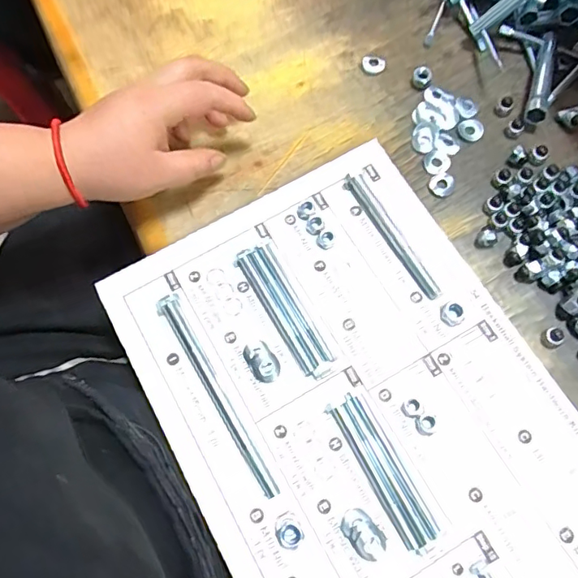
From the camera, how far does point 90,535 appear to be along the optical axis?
21.3 cm

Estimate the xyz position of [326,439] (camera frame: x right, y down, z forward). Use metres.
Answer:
(0.025, 0.099, 0.339)

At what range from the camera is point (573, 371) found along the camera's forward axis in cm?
35.2

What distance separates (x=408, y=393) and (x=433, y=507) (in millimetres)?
72

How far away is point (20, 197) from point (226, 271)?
144 millimetres

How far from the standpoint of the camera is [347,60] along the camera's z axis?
0.448 m

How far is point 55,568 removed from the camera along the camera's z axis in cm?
19.2

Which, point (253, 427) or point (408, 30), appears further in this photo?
point (408, 30)

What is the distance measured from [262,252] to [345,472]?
16.2 centimetres

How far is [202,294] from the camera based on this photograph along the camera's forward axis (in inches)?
14.78

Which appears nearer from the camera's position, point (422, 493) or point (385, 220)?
point (422, 493)

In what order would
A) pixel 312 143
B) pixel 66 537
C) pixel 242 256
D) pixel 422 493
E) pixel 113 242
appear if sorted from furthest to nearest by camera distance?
pixel 113 242
pixel 312 143
pixel 242 256
pixel 422 493
pixel 66 537

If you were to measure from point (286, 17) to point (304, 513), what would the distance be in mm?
409

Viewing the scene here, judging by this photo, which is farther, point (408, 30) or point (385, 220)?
point (408, 30)

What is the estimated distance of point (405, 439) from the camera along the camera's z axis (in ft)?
1.106

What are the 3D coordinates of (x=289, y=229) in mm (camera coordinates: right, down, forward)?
(0, -45, 388)

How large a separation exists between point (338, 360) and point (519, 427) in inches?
4.92

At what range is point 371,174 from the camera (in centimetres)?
40.0

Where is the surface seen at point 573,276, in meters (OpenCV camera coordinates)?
(0.197, -0.009, 0.358)

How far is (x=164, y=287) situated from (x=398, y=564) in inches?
9.42

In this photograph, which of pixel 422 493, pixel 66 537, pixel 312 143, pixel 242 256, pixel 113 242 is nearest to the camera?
pixel 66 537

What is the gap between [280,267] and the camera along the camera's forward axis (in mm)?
378

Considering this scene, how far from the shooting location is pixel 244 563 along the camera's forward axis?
0.318 m
